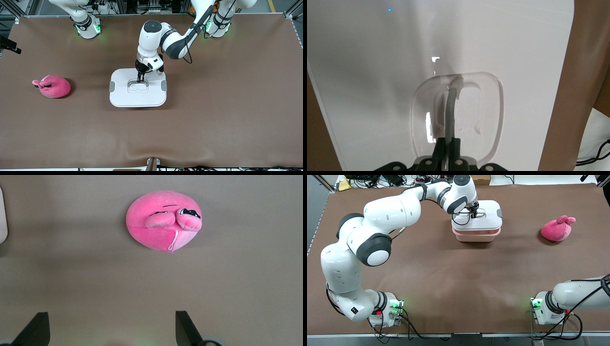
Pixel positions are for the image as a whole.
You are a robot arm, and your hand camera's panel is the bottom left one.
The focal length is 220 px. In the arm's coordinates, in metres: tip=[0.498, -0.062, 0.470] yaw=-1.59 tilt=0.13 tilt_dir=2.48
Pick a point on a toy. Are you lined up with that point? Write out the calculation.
Toy: at (164, 221)
Going straight down, the gripper lands at: (132, 228)
Offset right in the image ≈ 0.067 m
Offset up in the image ≈ 0.032 m
Image right, in the arm's axes = (cos(yaw), sin(yaw)) = (cos(-1.59), sin(-1.59)) = (-0.019, -1.000)
Image up, in the arm's axes = (-sin(yaw), cos(yaw)) = (1.000, -0.019)
Move = offset right × image right + offset up × image up = 0.067 × (-0.019, -1.000) + 0.032 × (1.000, -0.019) = (0.031, -0.068) m
Goal = tip + move = (0.498, -0.062) + (0.031, -0.068) = (0.529, -0.130) m
Length of the move = √(0.031² + (-0.068)²) = 0.075 m
Lined up (within 0.02 m)? 0.075 ≥ 0.02, so no
